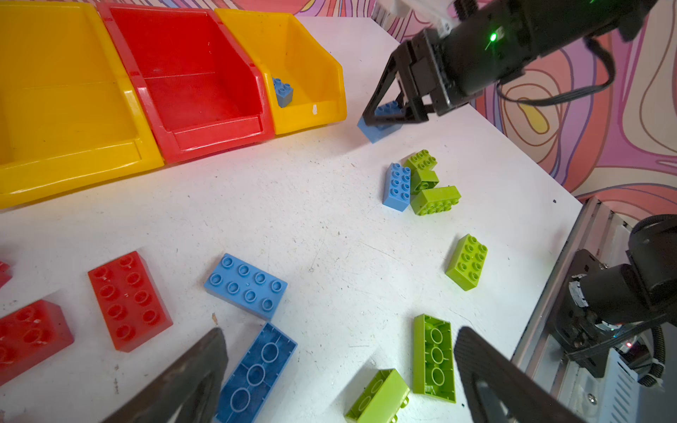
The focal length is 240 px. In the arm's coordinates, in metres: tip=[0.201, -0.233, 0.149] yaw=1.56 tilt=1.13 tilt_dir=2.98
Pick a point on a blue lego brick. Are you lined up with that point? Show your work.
Blue lego brick: at (250, 384)
Going straight down, the gripper lands at: (288, 373)
Gap right in the image ≈ -0.030 m
Gap up in the image ≈ -0.007 m
Image right, in the arm's axes = (cos(yaw), sin(yaw)) = (cos(1.56), sin(1.56)) = (0.011, 1.000)
Image up, in the arm's axes = (-sin(yaw), cos(yaw)) = (-1.000, 0.011)
Move = gap right × image right + gap up × image up = -0.030 × (0.011, 1.000) + (-0.007) × (-1.000, 0.011) = (0.007, -0.030) m
New position = tip + move = (0.201, -0.233) + (0.007, -0.030) = (0.208, -0.263) m
Length of the move = √(0.007² + (-0.030)²) = 0.031 m
Lined up (within 0.02 m)? 0.031 ≥ 0.02, so no
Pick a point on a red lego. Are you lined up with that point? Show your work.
Red lego: at (130, 301)
Going straight down, the gripper lands at: (288, 373)
Gap right in the image ≈ -0.128 m
Gap up in the image ≈ 0.042 m
Image right, in the arm's axes = (cos(yaw), sin(yaw)) = (cos(1.56), sin(1.56)) = (0.011, 1.000)
Image up, in the arm's axes = (-sin(yaw), cos(yaw)) = (-1.000, 0.011)
Move = gap right × image right + gap up × image up = -0.128 × (0.011, 1.000) + 0.042 × (-1.000, 0.011) = (-0.043, -0.128) m
New position = tip + move = (0.201, -0.233) + (-0.043, -0.128) = (0.158, -0.361) m
Length of the move = √((-0.043)² + (-0.128)²) = 0.135 m
Lined up (within 0.02 m)? 0.135 ≥ 0.02, so no
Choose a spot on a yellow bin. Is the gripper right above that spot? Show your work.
Yellow bin: at (285, 51)
Going straight down, the gripper lands at: (288, 373)
Gap right in the image ≈ -0.062 m
Gap up in the image ≈ 0.430 m
Image right, in the arm's axes = (cos(yaw), sin(yaw)) = (cos(1.56), sin(1.56)) = (0.011, 1.000)
Image up, in the arm's axes = (-sin(yaw), cos(yaw)) = (-1.000, 0.011)
Move = gap right × image right + gap up × image up = -0.062 × (0.011, 1.000) + 0.430 × (-1.000, 0.011) = (-0.431, -0.057) m
New position = tip + move = (0.201, -0.233) + (-0.431, -0.057) = (-0.230, -0.290) m
Length of the move = √((-0.431)² + (-0.057)²) = 0.435 m
Lined up (within 0.02 m)? 0.435 ≥ 0.02, so no
